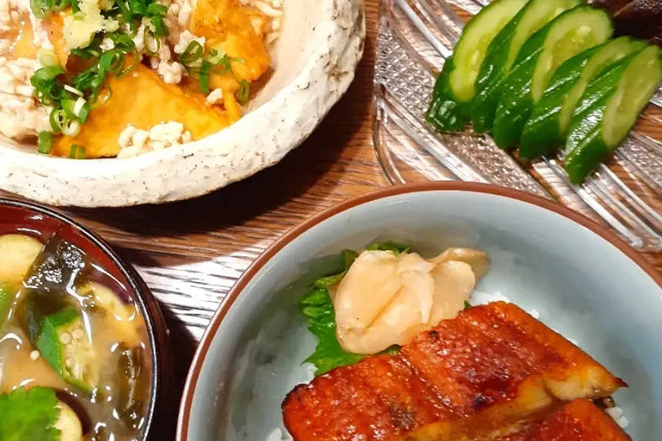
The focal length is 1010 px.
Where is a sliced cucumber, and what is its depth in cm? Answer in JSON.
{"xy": [511, 49], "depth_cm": 38.5}
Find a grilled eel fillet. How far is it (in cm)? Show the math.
Location: (439, 392)
Edge pixels: (292, 436), (580, 350)
Apparent span = √((580 − 292)² + (436 − 350)²) = 301 px
True span ≈ 9.6 cm
Depth = focal length × true span ÷ apparent span = 1010 × 9.6 ÷ 301 = 32.2 cm
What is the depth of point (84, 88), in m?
0.370
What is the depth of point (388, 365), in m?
0.324
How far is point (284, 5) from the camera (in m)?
0.405
